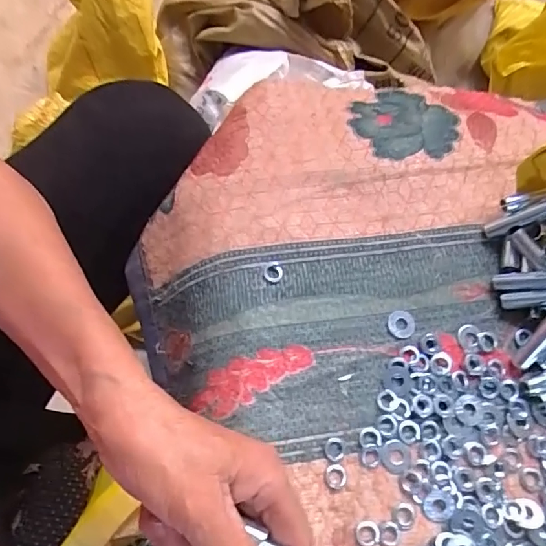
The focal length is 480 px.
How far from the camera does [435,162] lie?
36.0cm

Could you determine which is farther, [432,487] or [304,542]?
[432,487]

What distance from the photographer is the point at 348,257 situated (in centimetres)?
33.3

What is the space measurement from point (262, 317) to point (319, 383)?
0.182 feet

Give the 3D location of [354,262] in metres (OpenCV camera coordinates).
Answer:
(0.057, -0.007, 0.332)

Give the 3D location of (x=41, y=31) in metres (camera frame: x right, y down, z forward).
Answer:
(-0.404, -0.422, 0.839)

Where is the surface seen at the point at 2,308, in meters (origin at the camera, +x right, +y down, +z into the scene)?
(-0.154, 0.020, 0.273)

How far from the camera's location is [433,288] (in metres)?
0.33

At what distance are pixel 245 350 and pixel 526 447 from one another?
187mm

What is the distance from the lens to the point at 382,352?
0.32 m

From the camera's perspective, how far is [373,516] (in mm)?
285

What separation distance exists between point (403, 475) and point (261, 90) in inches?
11.37

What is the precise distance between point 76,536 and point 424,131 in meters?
0.41

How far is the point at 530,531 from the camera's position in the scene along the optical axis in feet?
0.93

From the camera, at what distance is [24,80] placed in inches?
33.23

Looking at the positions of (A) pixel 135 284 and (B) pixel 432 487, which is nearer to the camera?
(B) pixel 432 487

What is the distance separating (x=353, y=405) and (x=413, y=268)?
104mm

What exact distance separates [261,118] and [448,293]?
0.613ft

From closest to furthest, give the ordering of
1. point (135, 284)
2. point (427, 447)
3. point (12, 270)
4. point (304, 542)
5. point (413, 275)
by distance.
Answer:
point (304, 542) → point (12, 270) → point (427, 447) → point (413, 275) → point (135, 284)

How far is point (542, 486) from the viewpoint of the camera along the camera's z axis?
296 mm

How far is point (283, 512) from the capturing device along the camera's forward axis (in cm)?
24.0

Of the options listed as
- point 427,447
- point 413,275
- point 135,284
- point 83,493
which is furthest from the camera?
point 83,493

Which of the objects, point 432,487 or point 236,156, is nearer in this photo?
point 432,487
